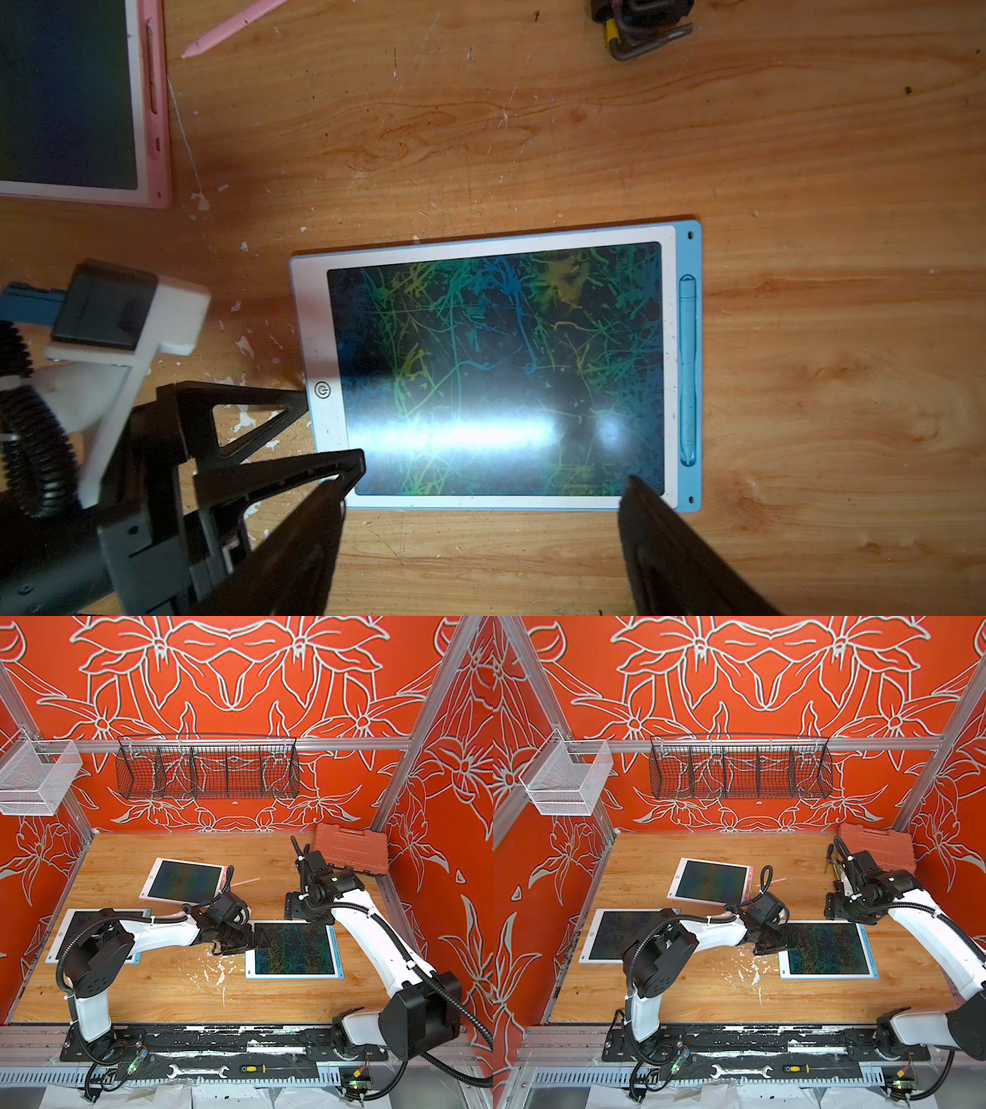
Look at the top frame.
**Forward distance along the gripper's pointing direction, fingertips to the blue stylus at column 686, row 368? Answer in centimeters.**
12.8 cm

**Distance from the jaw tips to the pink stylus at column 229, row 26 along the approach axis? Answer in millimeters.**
232 mm

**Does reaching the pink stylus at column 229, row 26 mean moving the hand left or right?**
Left

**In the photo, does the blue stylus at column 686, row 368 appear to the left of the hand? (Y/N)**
N

